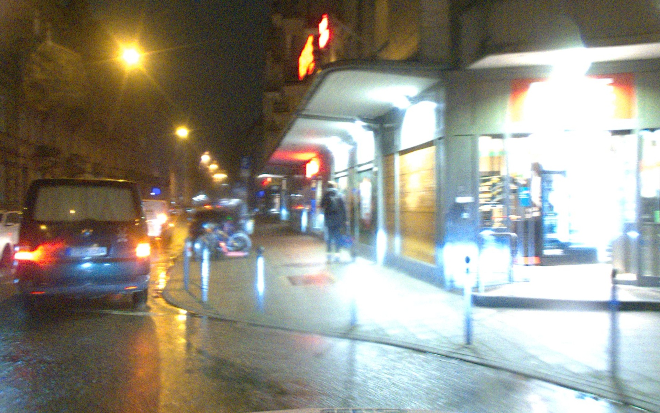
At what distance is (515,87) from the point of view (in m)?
8.89

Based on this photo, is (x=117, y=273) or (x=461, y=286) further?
(x=461, y=286)

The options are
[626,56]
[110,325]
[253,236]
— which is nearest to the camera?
[110,325]

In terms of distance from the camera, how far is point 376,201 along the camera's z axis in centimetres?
1341

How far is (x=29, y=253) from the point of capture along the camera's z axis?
7.54m

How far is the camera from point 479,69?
29.5 ft

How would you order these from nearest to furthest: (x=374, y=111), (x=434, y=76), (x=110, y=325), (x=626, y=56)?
(x=110, y=325) < (x=626, y=56) < (x=434, y=76) < (x=374, y=111)

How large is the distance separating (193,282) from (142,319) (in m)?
3.90

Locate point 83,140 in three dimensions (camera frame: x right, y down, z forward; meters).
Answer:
(-21.23, -5.00, 46.84)

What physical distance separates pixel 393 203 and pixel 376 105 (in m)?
2.11

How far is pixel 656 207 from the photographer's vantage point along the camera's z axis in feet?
27.5

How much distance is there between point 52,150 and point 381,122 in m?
30.2

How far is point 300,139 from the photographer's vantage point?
1845 cm

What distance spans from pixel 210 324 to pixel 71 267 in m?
2.09

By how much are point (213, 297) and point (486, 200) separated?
478cm

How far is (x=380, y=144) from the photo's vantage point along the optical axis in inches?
519

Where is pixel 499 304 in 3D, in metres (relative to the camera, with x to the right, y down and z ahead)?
(2.33, 1.37, 7.88)

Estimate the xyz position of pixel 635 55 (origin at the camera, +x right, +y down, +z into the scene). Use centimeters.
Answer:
(446, -208, 825)

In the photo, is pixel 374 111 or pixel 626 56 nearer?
pixel 626 56

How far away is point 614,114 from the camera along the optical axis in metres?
8.54

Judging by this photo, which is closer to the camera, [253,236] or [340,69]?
[340,69]

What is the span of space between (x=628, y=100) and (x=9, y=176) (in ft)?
109

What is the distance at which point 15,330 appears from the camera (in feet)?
23.2
